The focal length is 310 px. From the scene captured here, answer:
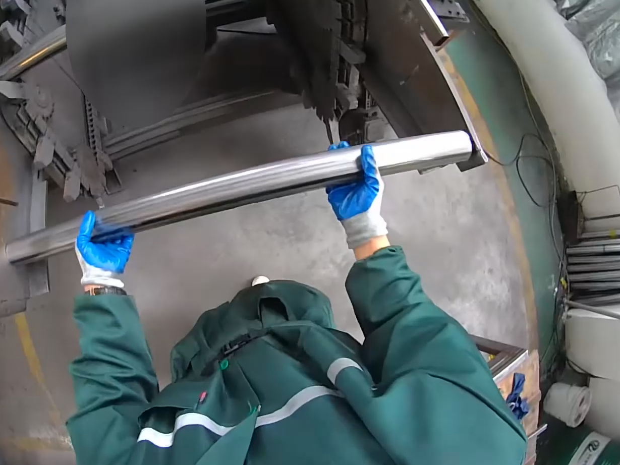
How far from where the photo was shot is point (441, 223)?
1.596 metres

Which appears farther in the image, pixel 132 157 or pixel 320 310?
pixel 132 157

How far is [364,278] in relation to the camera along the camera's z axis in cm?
45.9

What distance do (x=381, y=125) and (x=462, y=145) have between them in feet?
2.140

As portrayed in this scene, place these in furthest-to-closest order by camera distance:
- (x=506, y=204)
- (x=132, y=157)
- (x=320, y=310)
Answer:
(x=506, y=204) > (x=132, y=157) > (x=320, y=310)

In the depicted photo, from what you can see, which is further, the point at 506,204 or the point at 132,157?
the point at 506,204

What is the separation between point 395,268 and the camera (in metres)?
0.447

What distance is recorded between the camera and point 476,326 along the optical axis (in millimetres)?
1557

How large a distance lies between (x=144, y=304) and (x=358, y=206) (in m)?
1.138

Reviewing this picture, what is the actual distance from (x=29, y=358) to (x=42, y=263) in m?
1.244

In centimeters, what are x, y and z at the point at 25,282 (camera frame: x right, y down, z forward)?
(-58.7, 10.7, 43.6)

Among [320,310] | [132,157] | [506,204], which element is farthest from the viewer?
[506,204]

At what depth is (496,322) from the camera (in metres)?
1.565

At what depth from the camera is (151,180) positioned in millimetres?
1349

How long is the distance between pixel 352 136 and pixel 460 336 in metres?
0.965

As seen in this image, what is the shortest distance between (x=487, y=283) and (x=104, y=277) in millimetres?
1812

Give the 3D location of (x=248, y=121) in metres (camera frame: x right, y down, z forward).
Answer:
(-0.278, -0.523, 1.365)

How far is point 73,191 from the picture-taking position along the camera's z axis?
2.127 ft

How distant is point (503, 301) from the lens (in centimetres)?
159.0

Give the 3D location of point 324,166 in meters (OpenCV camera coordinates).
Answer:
(0.023, -0.102, 0.476)

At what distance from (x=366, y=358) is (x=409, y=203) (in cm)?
129.0

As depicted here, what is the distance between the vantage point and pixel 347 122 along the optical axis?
1112mm
